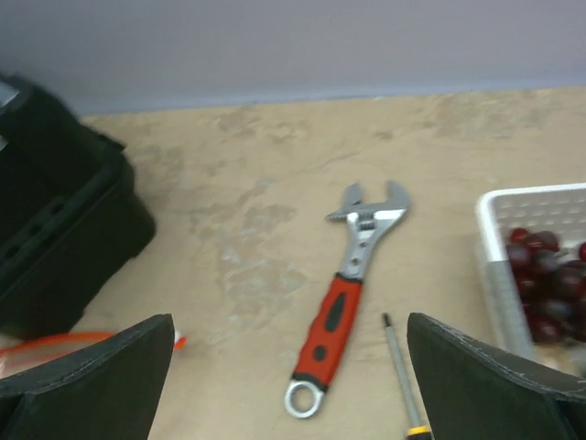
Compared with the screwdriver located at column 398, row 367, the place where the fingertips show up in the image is higher.
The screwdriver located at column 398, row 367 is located 24 centimetres from the end effector's fingertips.
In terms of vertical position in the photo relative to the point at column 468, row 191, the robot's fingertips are further down.
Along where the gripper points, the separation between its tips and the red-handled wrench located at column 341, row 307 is 14 centimetres.
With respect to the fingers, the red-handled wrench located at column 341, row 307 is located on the right.
